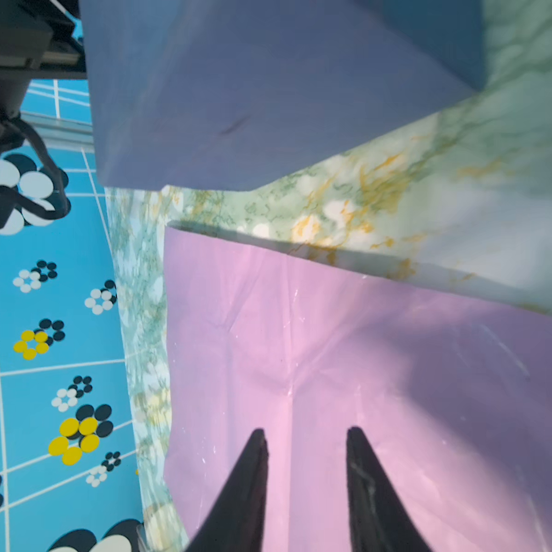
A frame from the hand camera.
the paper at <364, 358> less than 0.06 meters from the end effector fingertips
yep
